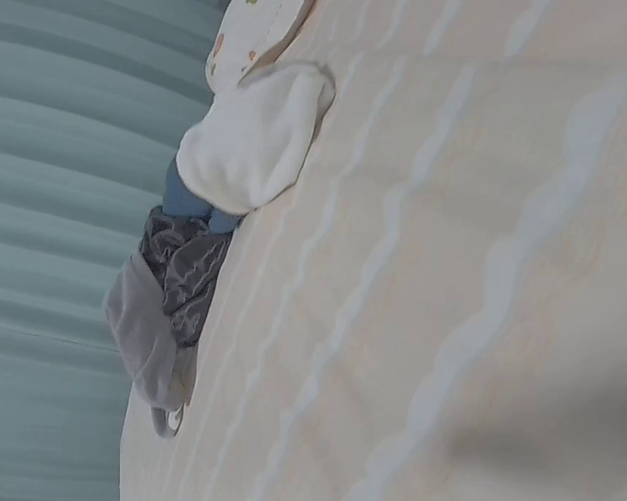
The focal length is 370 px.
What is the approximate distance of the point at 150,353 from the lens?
451mm

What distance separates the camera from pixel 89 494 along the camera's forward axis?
2026 millimetres

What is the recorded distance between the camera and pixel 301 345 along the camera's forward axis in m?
0.226

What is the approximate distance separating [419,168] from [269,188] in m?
0.197

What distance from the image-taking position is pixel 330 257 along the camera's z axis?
22.8 centimetres

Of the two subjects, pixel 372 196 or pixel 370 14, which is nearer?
pixel 372 196

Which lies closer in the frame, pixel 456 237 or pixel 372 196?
pixel 456 237

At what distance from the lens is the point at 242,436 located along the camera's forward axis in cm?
26.7

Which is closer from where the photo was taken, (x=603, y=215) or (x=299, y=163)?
(x=603, y=215)

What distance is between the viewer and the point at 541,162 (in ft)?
0.379

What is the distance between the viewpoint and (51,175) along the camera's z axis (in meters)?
1.394

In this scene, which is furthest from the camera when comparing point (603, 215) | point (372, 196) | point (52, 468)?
point (52, 468)

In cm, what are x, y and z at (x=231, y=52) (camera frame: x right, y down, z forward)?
(-14.2, -33.9, 63.1)

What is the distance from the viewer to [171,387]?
43.1cm

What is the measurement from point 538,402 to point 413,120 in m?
0.157

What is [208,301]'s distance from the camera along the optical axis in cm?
48.0

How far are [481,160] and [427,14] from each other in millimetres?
152

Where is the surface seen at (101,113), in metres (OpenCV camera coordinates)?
(-0.808, -0.555, 1.381)

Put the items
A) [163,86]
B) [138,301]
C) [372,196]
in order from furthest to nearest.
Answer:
1. [163,86]
2. [138,301]
3. [372,196]

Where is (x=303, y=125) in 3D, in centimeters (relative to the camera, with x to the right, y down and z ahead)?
(-1.0, -10.5, 32.3)

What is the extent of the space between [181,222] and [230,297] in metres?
0.144

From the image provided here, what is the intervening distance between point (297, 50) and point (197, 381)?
0.462m

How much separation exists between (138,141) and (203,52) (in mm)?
416
